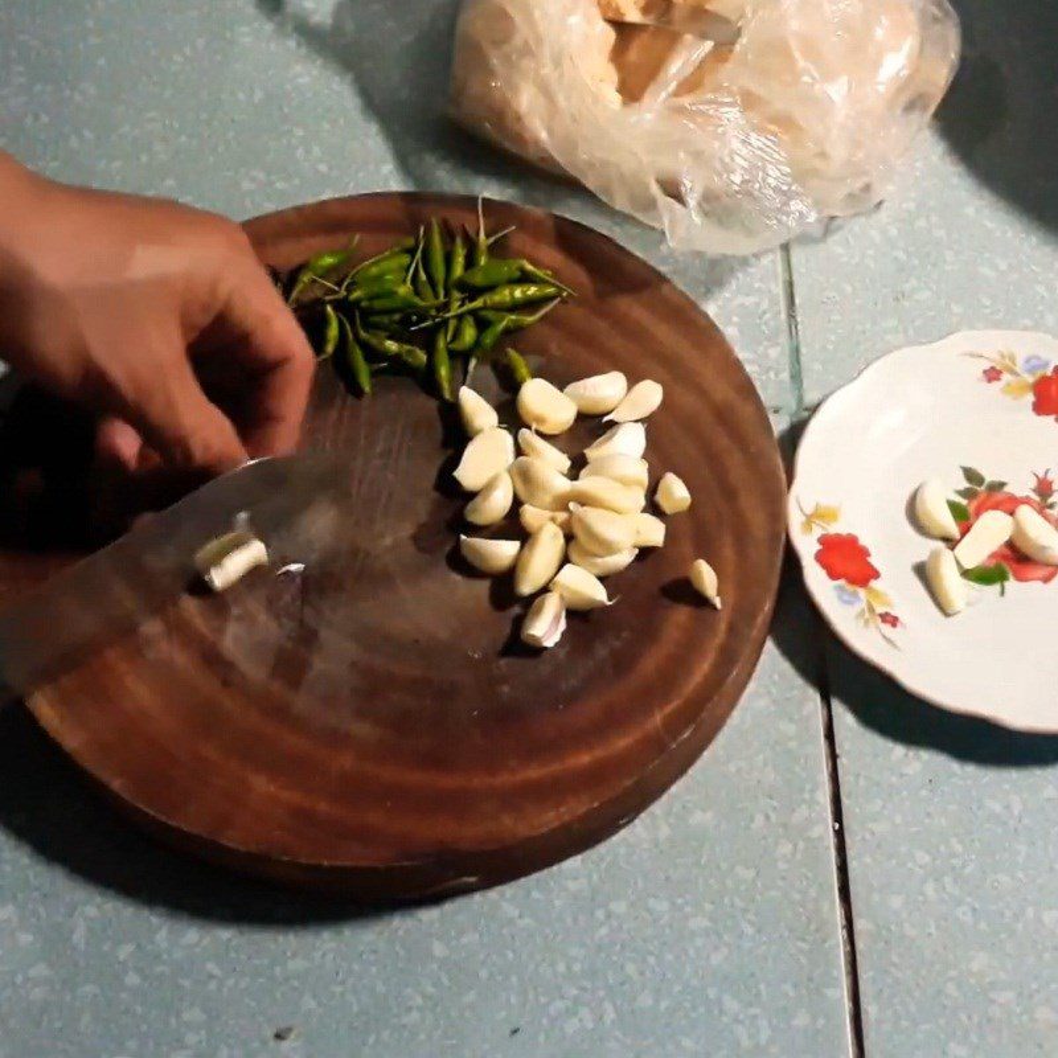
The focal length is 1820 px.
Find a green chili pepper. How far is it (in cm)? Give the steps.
Location: (352, 361)
Edges: (340, 316), (365, 396)
Size in the image = √((365 - 340)² + (396 - 316)²) = 84 px
Physical size ≈ 3.7 cm
Depth = focal length × physical size / size in the image = 1820 × 3.7 / 84 = 80.2 cm
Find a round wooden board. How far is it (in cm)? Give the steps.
Location: (423, 644)
Edges: (185, 845), (735, 364)
Size in the image = √((735 - 185)² + (845 - 364)²) = 731 px
Physical size ≈ 30.1 cm
Depth = focal length × physical size / size in the image = 1820 × 30.1 / 731 = 74.9 cm
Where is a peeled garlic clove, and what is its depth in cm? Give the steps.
Location: (538, 560)
Edges: (520, 594), (557, 527)
Size in the image = √((557 - 520)² + (594 - 527)²) = 77 px
Physical size ≈ 3.2 cm
Depth = focal length × physical size / size in the image = 1820 × 3.2 / 77 = 75.6 cm
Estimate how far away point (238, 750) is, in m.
0.729
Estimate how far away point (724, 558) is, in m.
0.784
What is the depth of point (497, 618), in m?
0.765
